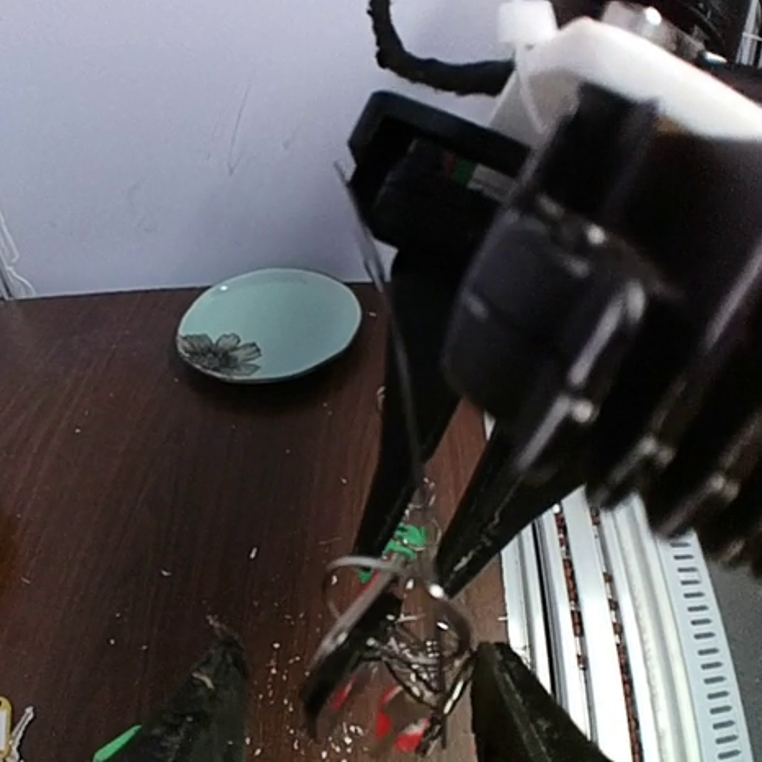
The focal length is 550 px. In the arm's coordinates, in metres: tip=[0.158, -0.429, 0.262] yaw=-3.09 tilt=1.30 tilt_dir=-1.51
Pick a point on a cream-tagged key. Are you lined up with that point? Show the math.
Cream-tagged key: at (0, 728)
Going straight down, the gripper lands: below the picture
Error right in the picture ≈ -0.262 m
Error up in the picture ≈ 0.017 m
Picture right, in the arm's axes = (cos(yaw), sin(yaw)) = (cos(-3.09), sin(-3.09)) = (-0.999, -0.052)
Picture up, in the arm's axes = (-sin(yaw), cos(yaw)) = (0.052, -0.999)
Move = error right × picture right + error up × picture up = -0.262 × (-0.999, -0.052) + 0.017 × (0.052, -0.999) = (0.263, -0.003) m
Goal = tip + move = (0.158, -0.429) + (0.263, -0.003) = (0.421, -0.432) m
Length of the move = √(0.263² + (-0.003)²) = 0.263 m
Lined up (within 0.02 m)? 0.263 ≥ 0.02, so no
